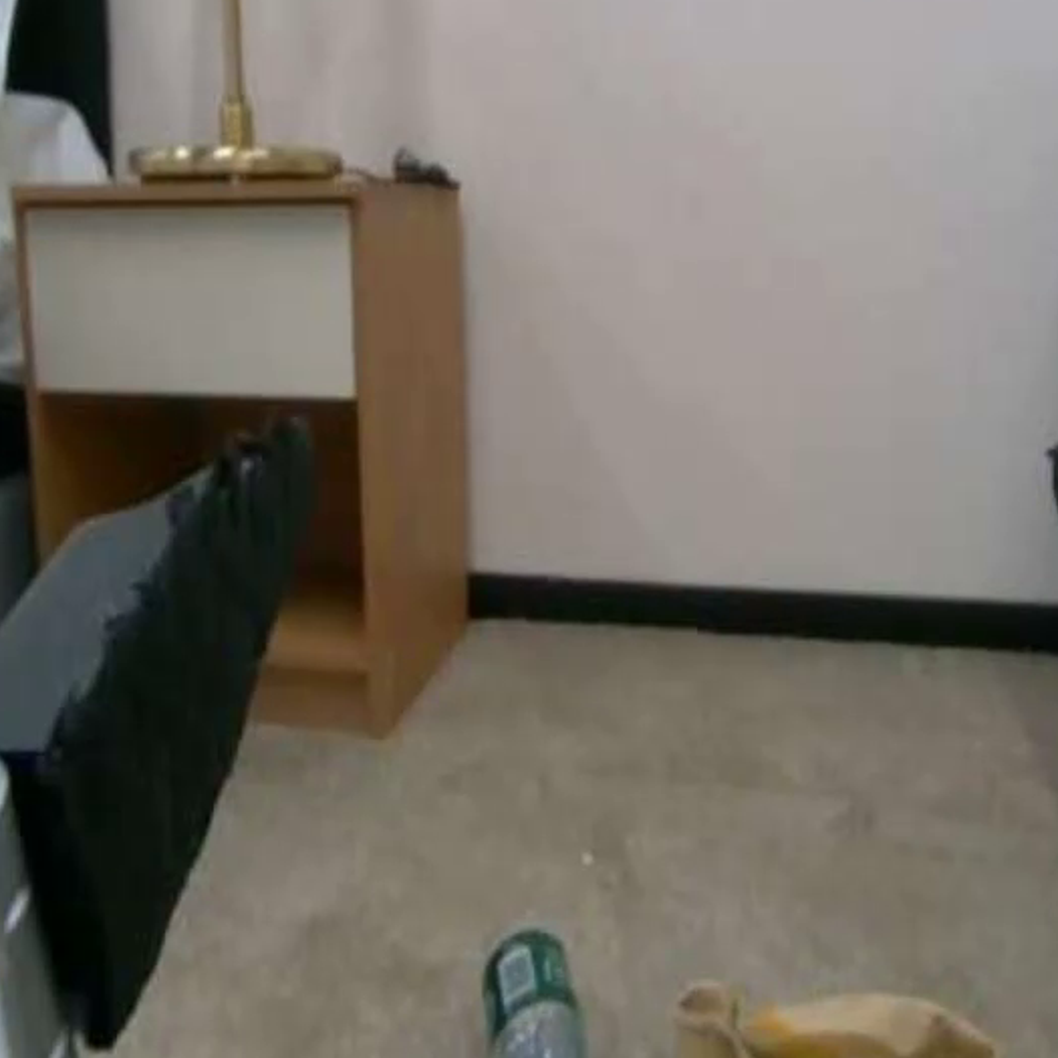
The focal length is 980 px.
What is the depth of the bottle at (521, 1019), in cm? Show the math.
True size ≈ 5.8 cm
Opposite edges: (488, 1023), (580, 1012)
Size in pixels = √((580 - 488)² + (1023 - 1012)²) = 93 px
Distance = focal length · true size / size in pixels = 980 · 5.8 / 93 = 61.1 cm
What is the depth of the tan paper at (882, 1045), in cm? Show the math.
True size ≈ 18.6 cm
Opposite edges: (677, 1043), (996, 1047)
Size in pixels = √((996 - 677)² + (1047 - 1043)²) = 319 px
Distance = focal length · true size / size in pixels = 980 · 18.6 / 319 = 57.1 cm
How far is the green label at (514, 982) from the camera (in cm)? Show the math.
True size ≈ 5.7 cm
Opposite edges: (483, 989), (570, 971)
Size in pixels = √((570 - 483)² + (989 - 971)²) = 89 px
Distance = focal length · true size / size in pixels = 980 · 5.7 / 89 = 62.8 cm
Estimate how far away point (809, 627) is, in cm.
128.8
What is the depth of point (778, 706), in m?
1.116
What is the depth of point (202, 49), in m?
1.325
